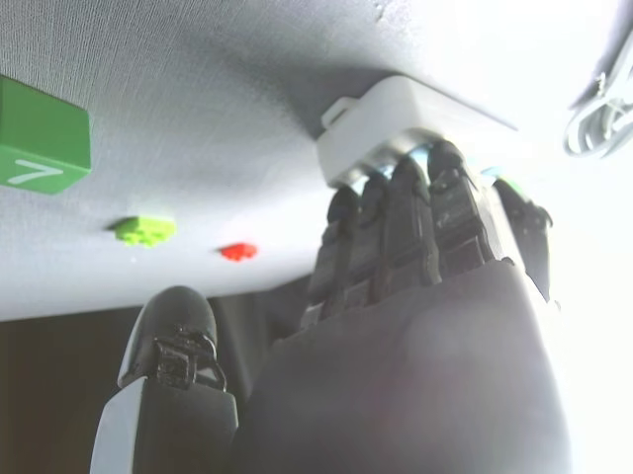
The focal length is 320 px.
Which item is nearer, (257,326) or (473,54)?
(473,54)

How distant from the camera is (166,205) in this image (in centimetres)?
22.7

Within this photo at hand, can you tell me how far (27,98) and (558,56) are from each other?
0.776 feet

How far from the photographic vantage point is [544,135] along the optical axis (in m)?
0.264

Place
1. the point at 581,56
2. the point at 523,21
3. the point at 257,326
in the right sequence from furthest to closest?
the point at 257,326 → the point at 581,56 → the point at 523,21

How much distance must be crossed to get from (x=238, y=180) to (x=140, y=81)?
9.8 centimetres

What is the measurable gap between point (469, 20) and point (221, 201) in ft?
0.625

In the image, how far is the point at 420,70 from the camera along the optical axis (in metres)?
0.153

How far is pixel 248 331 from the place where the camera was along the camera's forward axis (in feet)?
2.441

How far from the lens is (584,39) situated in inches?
6.21

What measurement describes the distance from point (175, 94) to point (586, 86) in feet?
0.794

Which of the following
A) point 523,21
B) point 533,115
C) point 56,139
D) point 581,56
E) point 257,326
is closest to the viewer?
point 56,139

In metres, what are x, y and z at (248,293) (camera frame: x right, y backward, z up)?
(-0.204, -0.760, -0.114)

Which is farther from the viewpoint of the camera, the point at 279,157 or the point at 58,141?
the point at 279,157

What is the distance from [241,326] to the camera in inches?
28.84

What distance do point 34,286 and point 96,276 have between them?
63mm

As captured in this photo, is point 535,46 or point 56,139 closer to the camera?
point 56,139

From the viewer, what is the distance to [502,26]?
0.452 feet

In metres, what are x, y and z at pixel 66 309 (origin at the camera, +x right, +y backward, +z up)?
(-0.400, -0.472, -0.095)

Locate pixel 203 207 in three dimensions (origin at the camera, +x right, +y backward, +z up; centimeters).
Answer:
(-10.0, -24.3, 2.9)

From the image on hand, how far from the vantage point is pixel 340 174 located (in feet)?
0.532

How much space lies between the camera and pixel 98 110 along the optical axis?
12.8 centimetres

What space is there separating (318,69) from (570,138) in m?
0.219
